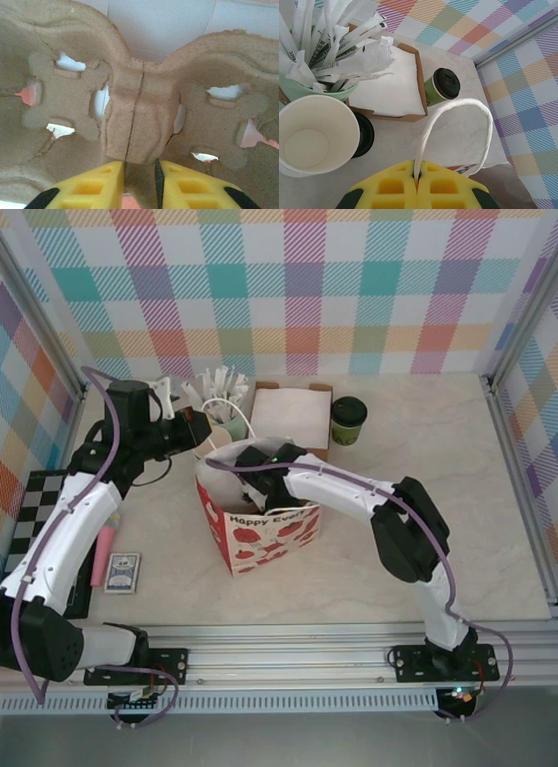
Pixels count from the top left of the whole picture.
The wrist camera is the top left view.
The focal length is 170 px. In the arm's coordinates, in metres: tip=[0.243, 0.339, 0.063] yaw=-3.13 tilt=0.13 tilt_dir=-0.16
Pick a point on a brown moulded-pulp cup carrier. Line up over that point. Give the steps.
Brown moulded-pulp cup carrier: at (70, 98)
Spot straight below the gripper: (140, 169)
Gap right in the image ≈ -0.055 m
Gap up in the image ≈ 0.026 m
Image right, in the arm's axes = (cos(yaw), sin(yaw)) = (cos(-3.13), sin(-3.13)) = (-1.000, -0.012)
Image up, in the arm's axes = (-sin(yaw), cos(yaw)) = (0.012, -1.000)
Move = gap right · image right + gap up · image up = -0.055 · (-1.000, -0.012) + 0.026 · (0.012, -1.000) = (0.055, -0.025) m
Target = tip + move = (0.243, 0.339) + (0.055, -0.025) = (0.298, 0.314) m
Length of the move = √(0.055² + (-0.025)²) = 0.060 m
Lined up already (within 0.02 m)? 0.060 ≥ 0.02, so no
